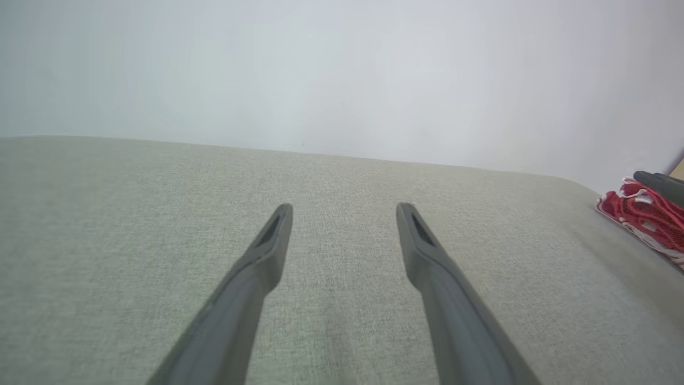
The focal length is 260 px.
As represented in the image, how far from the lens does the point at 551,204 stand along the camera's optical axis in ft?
1.210

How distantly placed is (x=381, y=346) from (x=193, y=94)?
1.750 feet

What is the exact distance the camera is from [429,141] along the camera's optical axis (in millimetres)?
640

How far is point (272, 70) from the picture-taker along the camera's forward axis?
0.499 meters

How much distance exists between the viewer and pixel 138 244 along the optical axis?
0.177 m

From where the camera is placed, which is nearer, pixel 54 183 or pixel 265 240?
pixel 265 240

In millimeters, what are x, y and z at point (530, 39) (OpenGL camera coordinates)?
(415, 316, -549)

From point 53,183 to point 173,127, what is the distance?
332 mm

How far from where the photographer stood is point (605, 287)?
0.227m

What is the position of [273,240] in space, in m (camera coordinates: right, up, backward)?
(-0.022, -0.018, -0.084)

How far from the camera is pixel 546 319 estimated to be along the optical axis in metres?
0.186

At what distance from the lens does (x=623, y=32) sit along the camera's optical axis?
22.41 inches

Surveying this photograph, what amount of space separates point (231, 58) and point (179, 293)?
45.1 cm

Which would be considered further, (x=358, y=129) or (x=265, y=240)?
(x=358, y=129)

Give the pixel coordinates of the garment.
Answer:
(648, 219)

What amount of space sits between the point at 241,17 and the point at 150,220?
404 millimetres

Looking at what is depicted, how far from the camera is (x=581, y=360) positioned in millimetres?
164
